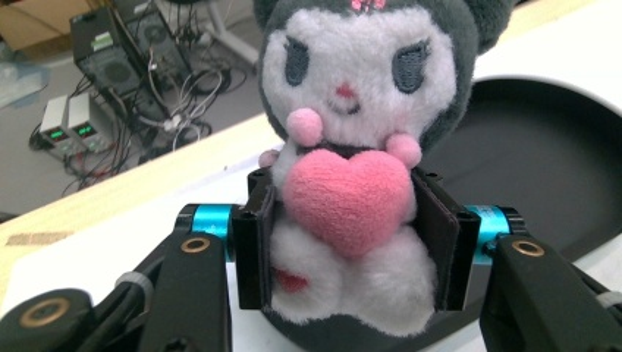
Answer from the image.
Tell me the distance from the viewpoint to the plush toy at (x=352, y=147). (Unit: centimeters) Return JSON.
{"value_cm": 7.4}
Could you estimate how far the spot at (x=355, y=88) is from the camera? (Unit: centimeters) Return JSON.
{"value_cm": 7.0}
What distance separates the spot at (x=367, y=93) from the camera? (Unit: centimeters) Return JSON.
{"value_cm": 7.0}
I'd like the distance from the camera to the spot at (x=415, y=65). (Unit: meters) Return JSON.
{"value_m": 0.068}
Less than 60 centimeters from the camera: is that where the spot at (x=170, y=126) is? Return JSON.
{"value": false}
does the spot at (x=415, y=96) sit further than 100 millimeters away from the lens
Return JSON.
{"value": false}
